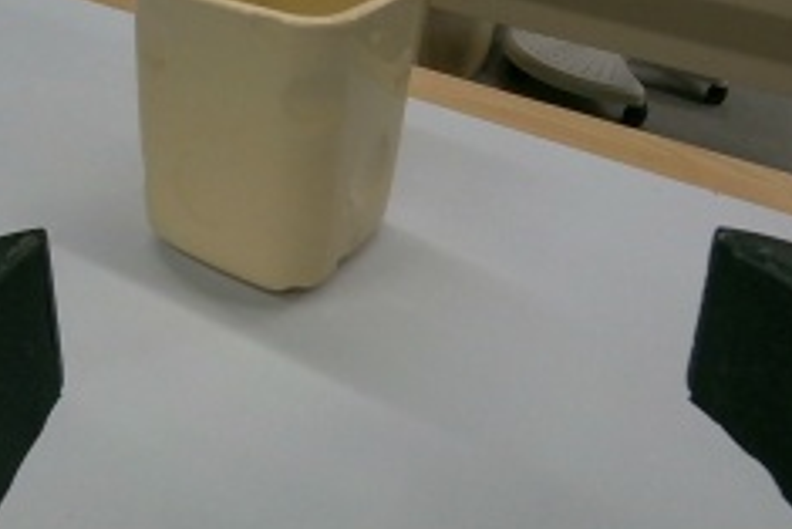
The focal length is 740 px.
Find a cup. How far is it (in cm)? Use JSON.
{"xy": [274, 18], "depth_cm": 21.3}
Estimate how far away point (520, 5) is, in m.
1.431
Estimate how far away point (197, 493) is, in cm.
20.5
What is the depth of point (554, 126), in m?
0.456
